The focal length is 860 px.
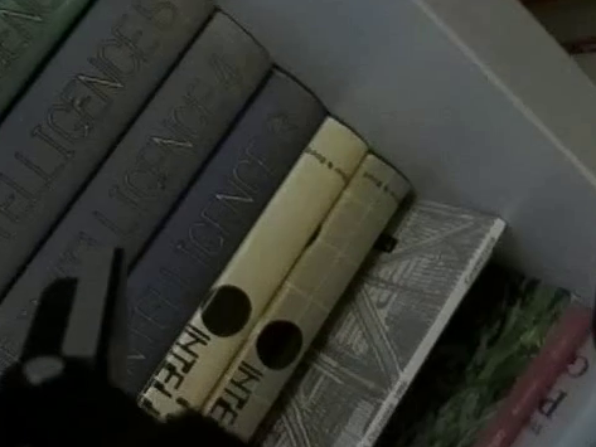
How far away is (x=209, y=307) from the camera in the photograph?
388 millimetres

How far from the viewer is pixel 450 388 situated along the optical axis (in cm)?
42.2

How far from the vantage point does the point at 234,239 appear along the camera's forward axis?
1.268 ft

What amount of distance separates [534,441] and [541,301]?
6.3 centimetres

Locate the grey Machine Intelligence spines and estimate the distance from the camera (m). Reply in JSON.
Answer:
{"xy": [6, 190], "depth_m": 0.334}

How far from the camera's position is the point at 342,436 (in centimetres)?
37.8

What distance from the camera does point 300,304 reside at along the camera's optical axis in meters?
0.403

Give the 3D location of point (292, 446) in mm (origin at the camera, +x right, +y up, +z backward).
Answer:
(-3, -101, -403)

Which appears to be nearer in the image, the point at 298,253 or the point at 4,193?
the point at 4,193

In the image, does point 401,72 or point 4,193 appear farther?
point 4,193

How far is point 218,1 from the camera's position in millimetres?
361

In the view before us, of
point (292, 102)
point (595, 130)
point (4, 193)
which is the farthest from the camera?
point (292, 102)

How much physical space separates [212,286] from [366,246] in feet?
0.253

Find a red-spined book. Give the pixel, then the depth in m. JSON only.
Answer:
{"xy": [534, 390], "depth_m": 0.405}

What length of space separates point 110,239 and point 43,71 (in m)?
0.076

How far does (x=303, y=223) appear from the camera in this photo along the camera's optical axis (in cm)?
40.1

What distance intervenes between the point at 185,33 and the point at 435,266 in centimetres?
15.0

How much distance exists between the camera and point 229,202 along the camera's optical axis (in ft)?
1.253

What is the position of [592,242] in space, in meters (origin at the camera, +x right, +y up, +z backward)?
(0.109, -0.007, -0.341)
